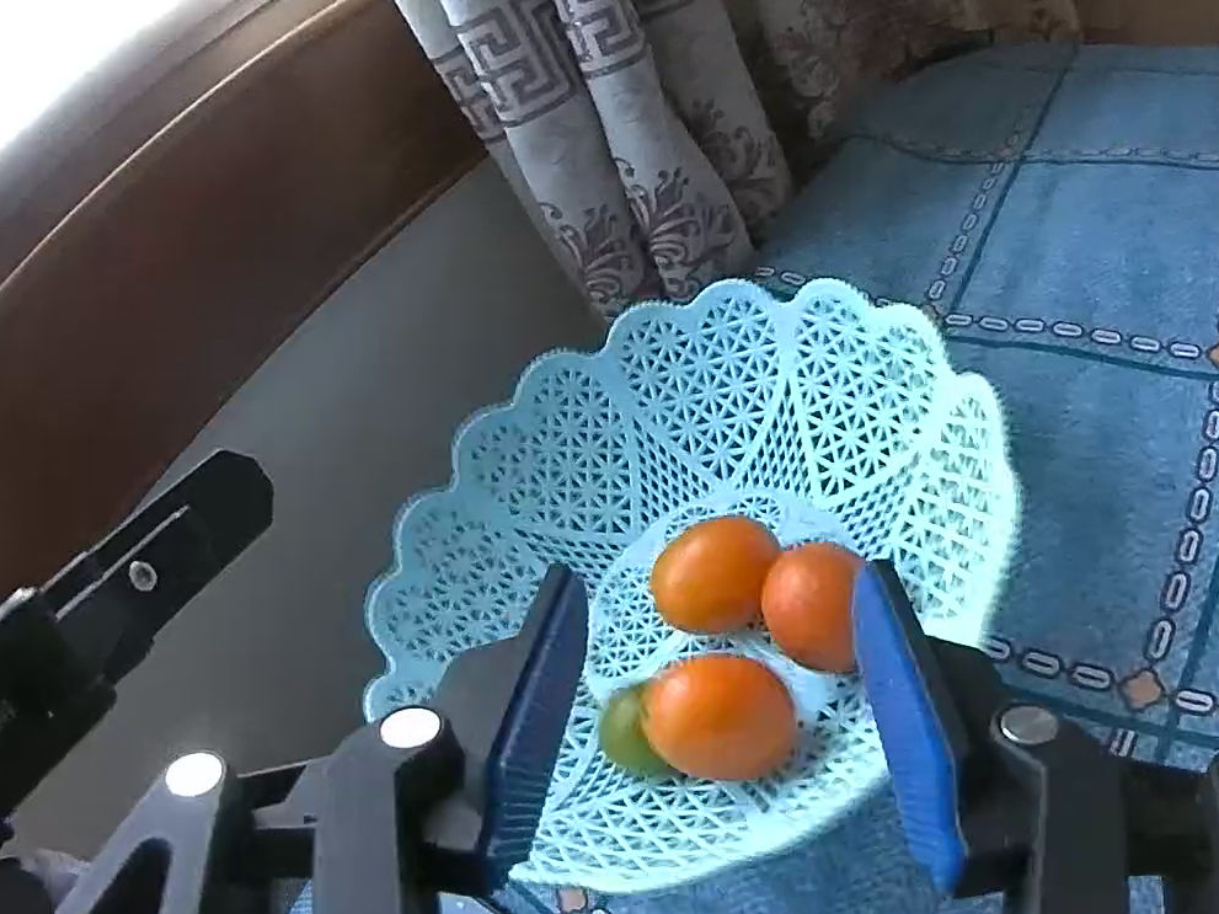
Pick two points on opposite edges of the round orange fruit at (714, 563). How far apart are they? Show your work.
Actual span ~ 3.8 cm
Edges: (692, 631), (730, 515)
Span in the image = sqrt((730 - 692)**2 + (631 - 515)**2) = 122 px
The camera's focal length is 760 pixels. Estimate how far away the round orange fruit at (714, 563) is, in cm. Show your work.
Distance = focal length * actual span / span in the image = 760 * 3.8 / 122 = 23.7 cm
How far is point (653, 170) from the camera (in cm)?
30.4
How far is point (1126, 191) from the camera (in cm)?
30.7
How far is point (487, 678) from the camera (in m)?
0.086
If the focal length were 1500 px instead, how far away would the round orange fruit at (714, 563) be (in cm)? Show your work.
Distance = focal length * actual span / span in the image = 1500 * 3.8 / 122 = 46.7 cm
